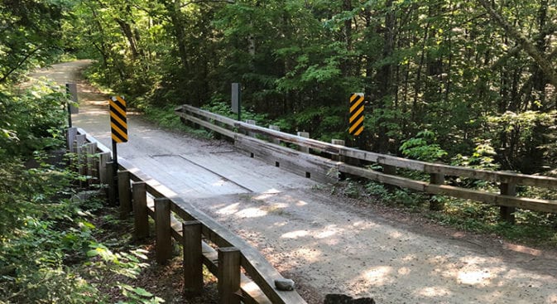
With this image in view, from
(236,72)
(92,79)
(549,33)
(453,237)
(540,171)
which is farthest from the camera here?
(92,79)

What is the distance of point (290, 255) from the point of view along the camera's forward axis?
610 centimetres

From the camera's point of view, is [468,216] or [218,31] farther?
[218,31]

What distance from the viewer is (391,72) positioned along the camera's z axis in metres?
15.3

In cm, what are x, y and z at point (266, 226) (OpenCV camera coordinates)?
(-19, 124, 721)

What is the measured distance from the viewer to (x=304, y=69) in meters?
16.4

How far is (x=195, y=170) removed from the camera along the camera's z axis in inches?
432

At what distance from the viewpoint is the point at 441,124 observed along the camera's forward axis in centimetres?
1326

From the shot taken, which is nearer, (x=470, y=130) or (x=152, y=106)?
(x=470, y=130)

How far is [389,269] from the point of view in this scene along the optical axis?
5.64 metres

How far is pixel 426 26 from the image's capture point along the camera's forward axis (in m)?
14.1

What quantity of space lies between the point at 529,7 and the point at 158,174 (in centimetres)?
1205

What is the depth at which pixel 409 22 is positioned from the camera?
1477cm

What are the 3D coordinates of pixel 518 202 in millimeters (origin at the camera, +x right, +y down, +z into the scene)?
(3902, 821, 7059)

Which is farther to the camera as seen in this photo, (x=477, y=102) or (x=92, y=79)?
(x=92, y=79)

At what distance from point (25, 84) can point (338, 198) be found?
46.6 ft

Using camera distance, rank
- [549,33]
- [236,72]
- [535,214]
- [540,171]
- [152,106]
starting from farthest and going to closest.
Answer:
[152,106] → [236,72] → [540,171] → [549,33] → [535,214]

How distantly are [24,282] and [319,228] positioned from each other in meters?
4.99

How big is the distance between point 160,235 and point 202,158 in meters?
6.75

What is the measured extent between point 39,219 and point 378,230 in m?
4.89

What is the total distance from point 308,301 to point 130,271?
2.18m

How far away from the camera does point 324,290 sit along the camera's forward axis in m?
5.10

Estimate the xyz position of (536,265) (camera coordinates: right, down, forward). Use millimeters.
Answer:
(3434, 1508, 5773)
